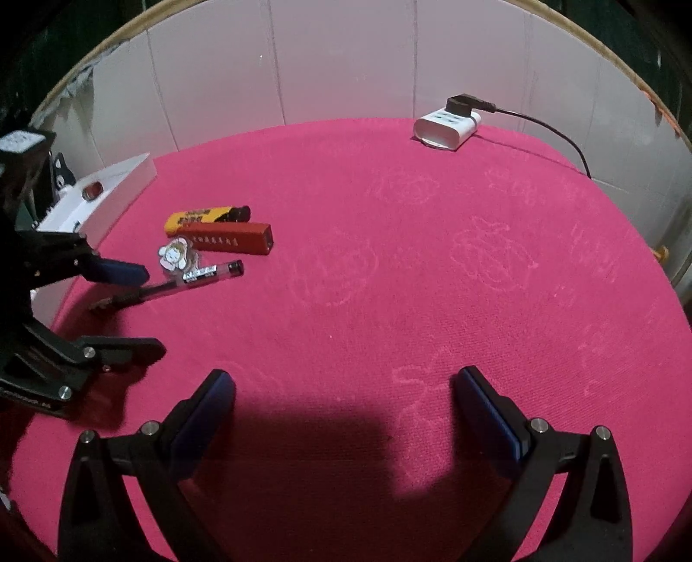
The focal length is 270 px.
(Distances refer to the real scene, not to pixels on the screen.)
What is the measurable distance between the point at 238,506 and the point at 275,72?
445 mm

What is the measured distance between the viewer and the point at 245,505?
3.20 inches

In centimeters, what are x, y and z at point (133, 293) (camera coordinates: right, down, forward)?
(-15.4, 0.1, 15.2)

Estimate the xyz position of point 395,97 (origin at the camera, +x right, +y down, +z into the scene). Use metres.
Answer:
(0.076, -0.283, 0.307)

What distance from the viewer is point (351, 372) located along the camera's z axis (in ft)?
0.387

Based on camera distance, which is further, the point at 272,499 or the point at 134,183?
the point at 134,183

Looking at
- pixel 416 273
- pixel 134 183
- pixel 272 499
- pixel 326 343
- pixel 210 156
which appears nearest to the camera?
pixel 272 499

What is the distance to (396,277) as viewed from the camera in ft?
0.488

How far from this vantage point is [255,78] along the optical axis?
0.272 m

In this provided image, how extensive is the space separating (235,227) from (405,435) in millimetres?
154

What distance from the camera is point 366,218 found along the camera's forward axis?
0.183 metres

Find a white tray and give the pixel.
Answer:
(108, 189)

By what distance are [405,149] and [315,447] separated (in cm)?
28.0

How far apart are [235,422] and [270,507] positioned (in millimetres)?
43

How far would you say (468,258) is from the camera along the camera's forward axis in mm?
153

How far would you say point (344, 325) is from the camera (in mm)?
133

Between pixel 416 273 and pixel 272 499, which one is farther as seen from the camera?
pixel 416 273

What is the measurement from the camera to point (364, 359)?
122 mm
